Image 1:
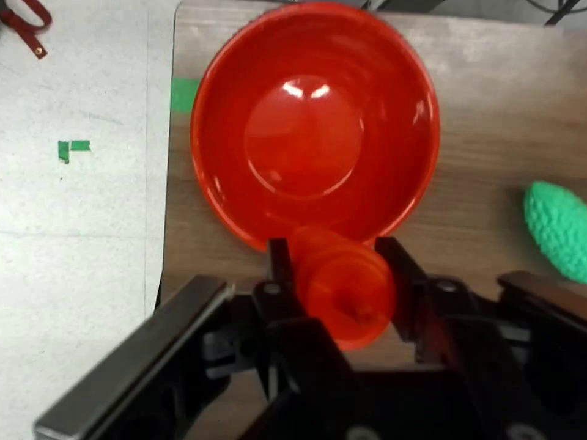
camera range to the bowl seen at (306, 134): 13.3 in
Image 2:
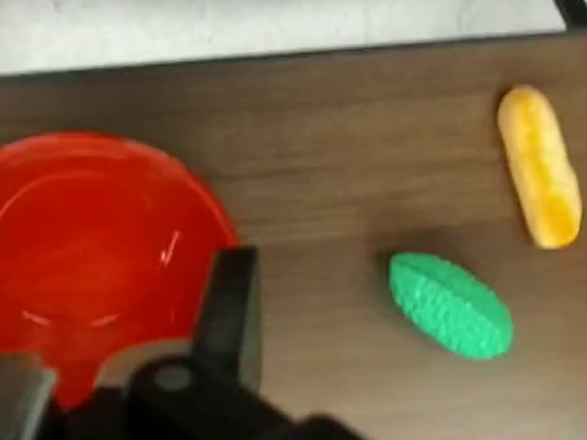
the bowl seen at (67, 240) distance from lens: 19.6 in
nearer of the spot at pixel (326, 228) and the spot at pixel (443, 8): The spot at pixel (326, 228)
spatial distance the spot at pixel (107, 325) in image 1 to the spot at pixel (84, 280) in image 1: 4.8 in
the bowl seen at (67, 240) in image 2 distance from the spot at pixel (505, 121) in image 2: 9.4 in
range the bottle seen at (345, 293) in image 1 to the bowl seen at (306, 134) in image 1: 8.9 in
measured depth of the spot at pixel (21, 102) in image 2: 18.5 in
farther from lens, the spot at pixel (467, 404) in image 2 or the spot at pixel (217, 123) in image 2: The spot at pixel (467, 404) in image 2
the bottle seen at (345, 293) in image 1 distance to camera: 5.1 in
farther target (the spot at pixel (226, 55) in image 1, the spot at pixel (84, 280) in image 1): The spot at pixel (84, 280) in image 1
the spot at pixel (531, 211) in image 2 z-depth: 20.4 in
